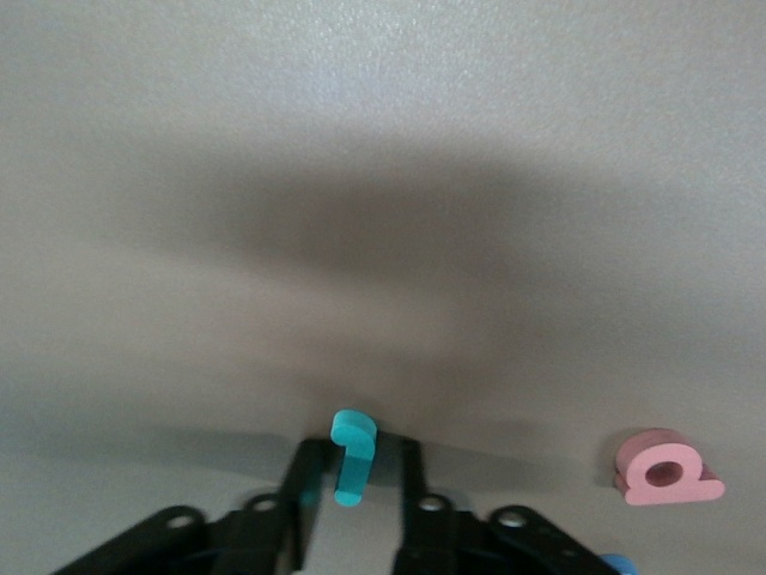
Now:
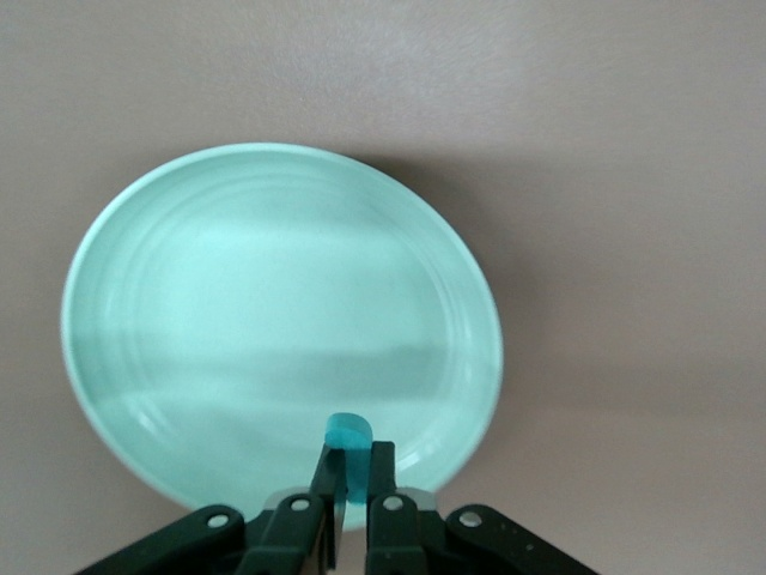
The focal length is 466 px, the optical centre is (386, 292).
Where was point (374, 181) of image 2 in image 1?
out of view
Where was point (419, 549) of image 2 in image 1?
on the gripper
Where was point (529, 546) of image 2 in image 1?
on the gripper
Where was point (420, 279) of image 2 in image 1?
out of view
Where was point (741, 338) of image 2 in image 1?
[177, 192]
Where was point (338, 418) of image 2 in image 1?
moved
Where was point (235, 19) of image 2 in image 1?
out of view
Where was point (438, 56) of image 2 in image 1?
out of view
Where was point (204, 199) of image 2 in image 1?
out of view
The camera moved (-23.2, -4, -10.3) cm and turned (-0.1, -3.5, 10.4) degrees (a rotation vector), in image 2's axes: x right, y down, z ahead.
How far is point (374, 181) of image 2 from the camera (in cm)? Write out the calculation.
In image 1: out of view, so can't triangulate
Depth ≈ 18.7 cm
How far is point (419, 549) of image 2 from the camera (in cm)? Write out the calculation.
In image 1: it moves with the camera, so can't triangulate
Depth ≈ 9.4 cm
